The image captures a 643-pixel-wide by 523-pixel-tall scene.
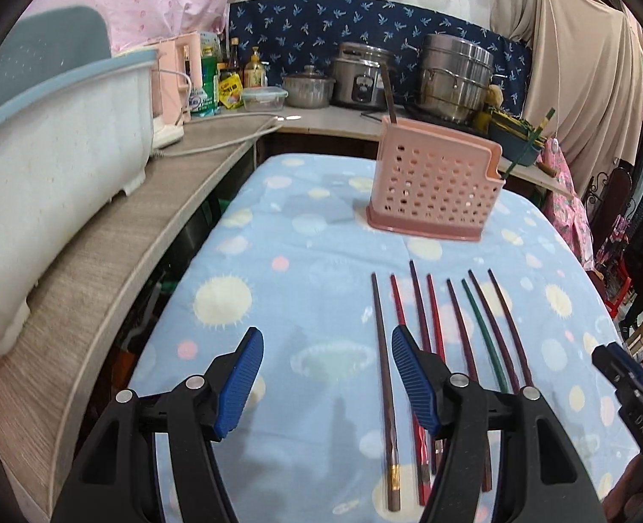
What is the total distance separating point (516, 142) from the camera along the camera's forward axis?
24.65 inches

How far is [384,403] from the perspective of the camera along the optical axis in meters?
0.186

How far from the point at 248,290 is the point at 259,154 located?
0.559 m

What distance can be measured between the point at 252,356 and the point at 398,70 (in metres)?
1.274

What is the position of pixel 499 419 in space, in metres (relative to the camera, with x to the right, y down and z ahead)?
(0.055, 0.050, 0.056)

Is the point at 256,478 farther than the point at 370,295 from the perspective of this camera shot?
No

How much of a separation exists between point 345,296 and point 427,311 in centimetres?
8.9

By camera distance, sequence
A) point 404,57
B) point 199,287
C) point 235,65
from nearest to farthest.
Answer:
1. point 199,287
2. point 235,65
3. point 404,57

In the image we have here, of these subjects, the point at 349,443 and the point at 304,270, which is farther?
the point at 304,270

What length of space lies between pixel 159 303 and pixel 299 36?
1.167 metres

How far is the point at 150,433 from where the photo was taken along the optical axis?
5.7 cm

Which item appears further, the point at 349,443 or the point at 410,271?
the point at 410,271

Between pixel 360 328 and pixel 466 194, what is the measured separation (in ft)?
0.744

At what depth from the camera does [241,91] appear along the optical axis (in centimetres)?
70.2

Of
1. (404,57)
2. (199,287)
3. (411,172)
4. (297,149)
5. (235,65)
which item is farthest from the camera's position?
(404,57)

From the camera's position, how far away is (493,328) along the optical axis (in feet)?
0.779

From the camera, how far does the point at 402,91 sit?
1.000 meters

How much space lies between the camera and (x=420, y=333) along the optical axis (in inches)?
9.28

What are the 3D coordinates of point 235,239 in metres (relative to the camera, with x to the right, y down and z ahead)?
(-0.109, -0.027, 0.319)

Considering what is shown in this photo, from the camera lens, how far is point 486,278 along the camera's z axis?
0.961ft

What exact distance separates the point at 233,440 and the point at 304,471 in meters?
0.058

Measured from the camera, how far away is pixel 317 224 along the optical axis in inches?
13.85

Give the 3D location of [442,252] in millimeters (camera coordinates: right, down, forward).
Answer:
(162, -11, 325)
